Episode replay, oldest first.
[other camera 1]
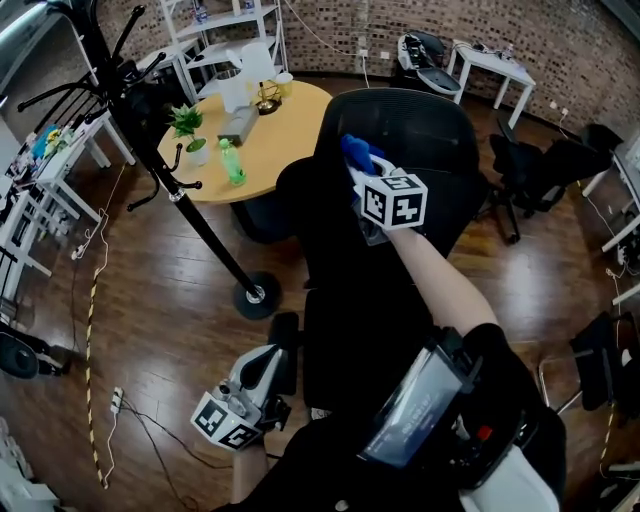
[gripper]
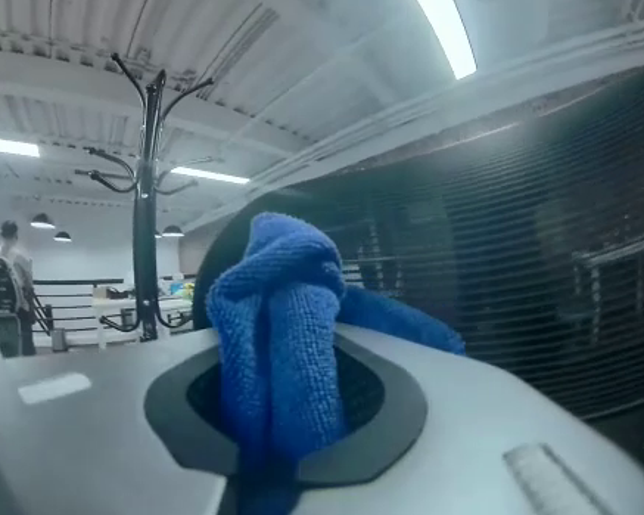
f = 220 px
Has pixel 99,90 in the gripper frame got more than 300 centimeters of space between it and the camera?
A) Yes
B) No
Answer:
B
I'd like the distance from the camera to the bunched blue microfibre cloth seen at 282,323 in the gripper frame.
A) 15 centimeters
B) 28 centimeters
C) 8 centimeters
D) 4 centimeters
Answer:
C
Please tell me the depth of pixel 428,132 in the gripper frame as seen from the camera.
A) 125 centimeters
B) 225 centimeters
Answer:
B
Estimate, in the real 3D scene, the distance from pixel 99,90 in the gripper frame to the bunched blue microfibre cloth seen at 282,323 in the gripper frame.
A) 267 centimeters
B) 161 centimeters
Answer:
A
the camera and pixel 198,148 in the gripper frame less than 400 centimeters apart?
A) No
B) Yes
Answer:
B
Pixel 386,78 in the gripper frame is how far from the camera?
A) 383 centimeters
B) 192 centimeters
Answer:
B
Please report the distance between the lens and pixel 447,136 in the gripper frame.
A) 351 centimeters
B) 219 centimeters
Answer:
B
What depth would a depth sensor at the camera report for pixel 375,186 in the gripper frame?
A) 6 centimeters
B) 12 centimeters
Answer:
B
